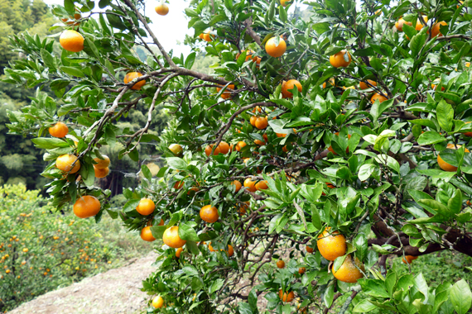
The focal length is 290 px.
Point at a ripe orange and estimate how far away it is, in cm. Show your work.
Pixel: (331, 245)
Endpoints: (322, 233), (341, 255)
Size in pixels = √((341 - 322)² + (255 - 233)²) = 29 px
Physical size ≈ 7.0 cm
Depth = focal length · physical size / size in pixels = 290 · 7.0 / 29 = 70.0 cm
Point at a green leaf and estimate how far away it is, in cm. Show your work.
Pixel: (49, 143)
Endpoints: (31, 140), (68, 144)
Size in pixels = √((68 - 31)² + (144 - 140)²) = 37 px
Physical size ≈ 10.3 cm
Depth = focal length · physical size / size in pixels = 290 · 10.3 / 37 = 80.7 cm
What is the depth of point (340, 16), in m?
1.055
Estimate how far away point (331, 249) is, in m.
0.695
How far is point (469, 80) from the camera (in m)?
0.795
